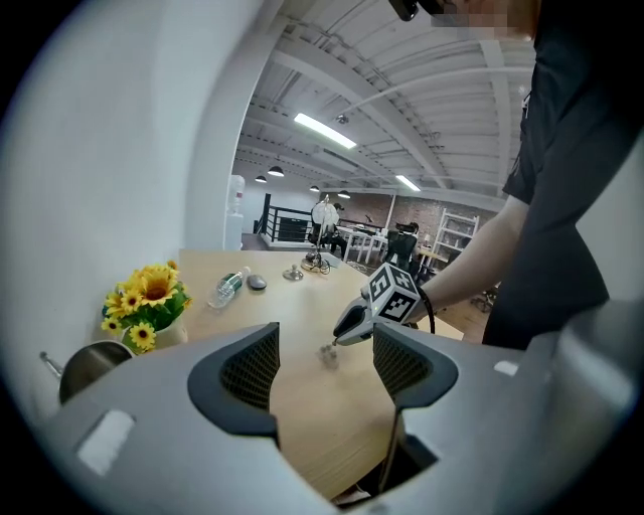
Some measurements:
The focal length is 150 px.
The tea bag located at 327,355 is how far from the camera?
It's 0.32m away.
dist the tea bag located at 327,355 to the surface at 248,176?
Estimated: 5.64m.
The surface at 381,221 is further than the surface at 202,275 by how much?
The surface at 381,221 is farther by 4.59m.
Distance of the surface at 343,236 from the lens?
It's roughly 3.83m from the lens.
